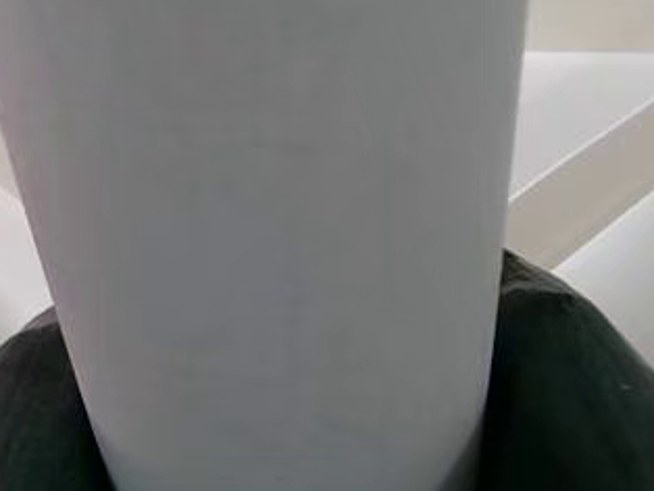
From the lens, the spot at pixel (625, 207) is about 7 inches away.
The spot at pixel (596, 373) lies at roughly 3 inches from the camera.
The photo places the spot at pixel (246, 142) at a depth of 2 inches.
